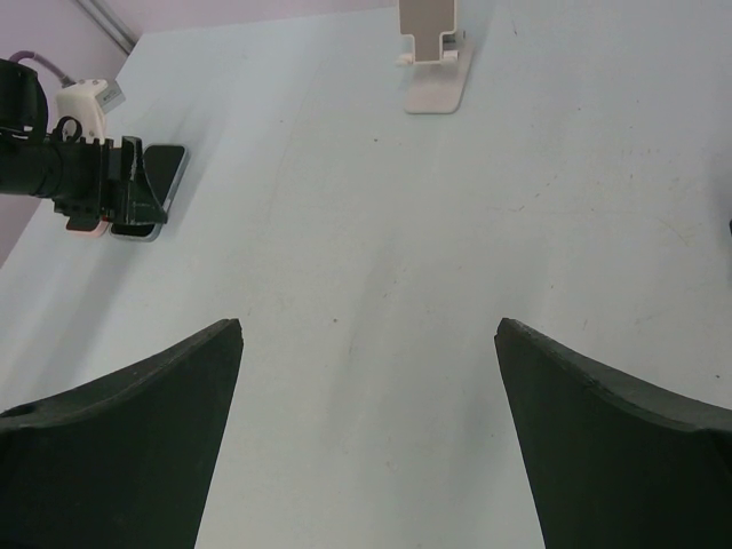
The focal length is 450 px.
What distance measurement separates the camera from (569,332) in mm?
372

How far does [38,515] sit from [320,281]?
1.350 feet

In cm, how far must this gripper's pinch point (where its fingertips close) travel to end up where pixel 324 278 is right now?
32.9

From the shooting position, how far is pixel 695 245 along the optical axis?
36.6 cm

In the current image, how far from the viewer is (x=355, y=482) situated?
38.2 cm

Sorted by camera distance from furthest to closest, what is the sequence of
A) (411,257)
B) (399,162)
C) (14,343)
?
1. (14,343)
2. (399,162)
3. (411,257)

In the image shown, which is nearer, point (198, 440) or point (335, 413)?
point (198, 440)

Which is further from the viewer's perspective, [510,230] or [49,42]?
[49,42]

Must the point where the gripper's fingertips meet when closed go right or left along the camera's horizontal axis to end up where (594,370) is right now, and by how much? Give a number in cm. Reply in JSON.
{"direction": "right", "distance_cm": 5.0}

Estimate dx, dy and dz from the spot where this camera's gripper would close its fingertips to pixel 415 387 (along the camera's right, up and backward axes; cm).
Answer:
(4.1, -8.1, -24.8)

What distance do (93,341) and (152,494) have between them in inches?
21.68

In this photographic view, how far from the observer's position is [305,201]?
0.525m

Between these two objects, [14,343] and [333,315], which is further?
[14,343]

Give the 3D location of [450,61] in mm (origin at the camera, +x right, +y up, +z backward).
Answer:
(85, 232, -477)

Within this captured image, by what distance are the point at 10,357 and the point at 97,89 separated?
0.378 meters

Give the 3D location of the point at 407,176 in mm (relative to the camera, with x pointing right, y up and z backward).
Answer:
(40, 110, -491)

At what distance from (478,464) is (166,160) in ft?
1.841

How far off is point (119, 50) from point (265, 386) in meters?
0.751

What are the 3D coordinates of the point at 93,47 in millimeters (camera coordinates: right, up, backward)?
(-496, 410, -789)

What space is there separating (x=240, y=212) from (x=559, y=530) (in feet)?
1.692

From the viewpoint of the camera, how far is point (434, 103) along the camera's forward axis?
1.686 ft

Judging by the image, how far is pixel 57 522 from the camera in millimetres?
67

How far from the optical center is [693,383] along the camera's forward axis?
32.8 centimetres

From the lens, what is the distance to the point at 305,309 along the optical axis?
467 millimetres

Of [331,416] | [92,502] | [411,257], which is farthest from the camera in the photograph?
[411,257]

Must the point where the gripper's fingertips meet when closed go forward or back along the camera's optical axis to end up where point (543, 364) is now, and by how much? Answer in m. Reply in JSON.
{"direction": "back", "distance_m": 0.041}

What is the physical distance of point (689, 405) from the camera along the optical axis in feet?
0.256
